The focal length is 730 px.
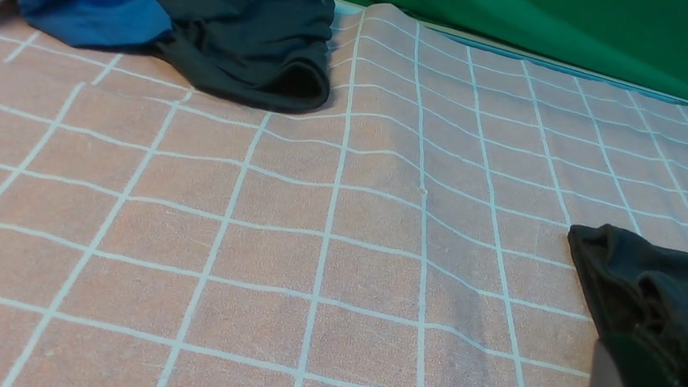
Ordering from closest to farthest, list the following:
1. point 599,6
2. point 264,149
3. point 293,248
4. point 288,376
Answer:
point 288,376
point 293,248
point 264,149
point 599,6

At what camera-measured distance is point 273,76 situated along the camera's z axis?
0.495 meters

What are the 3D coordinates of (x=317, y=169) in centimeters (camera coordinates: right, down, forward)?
(-1.5, -1.4, 41.8)

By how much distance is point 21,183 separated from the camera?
356 mm

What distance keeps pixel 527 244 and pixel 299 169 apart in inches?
5.35

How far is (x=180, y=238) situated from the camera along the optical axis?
0.346m

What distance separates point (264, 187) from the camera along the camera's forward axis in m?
0.393

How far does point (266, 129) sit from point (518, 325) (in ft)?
0.628

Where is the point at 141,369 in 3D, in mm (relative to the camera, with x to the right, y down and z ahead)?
(-77, 67, 280)

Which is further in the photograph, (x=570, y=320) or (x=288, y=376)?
(x=570, y=320)

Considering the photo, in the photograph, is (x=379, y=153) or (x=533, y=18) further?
(x=533, y=18)

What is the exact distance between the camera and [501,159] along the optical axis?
496 millimetres

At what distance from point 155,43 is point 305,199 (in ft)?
0.635

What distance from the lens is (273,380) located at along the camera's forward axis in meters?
0.288

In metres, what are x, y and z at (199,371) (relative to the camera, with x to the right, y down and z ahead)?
(-0.056, 0.069, 0.285)

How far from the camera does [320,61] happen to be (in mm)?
512

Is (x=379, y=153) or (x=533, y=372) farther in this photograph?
(x=379, y=153)

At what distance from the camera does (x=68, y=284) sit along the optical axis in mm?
308

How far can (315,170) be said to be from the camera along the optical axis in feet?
1.371

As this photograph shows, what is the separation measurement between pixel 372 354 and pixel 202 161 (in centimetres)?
15.3

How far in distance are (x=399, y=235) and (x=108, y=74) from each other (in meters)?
0.216

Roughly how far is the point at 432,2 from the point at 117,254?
1.437 feet

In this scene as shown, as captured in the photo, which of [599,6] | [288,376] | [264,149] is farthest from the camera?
[599,6]
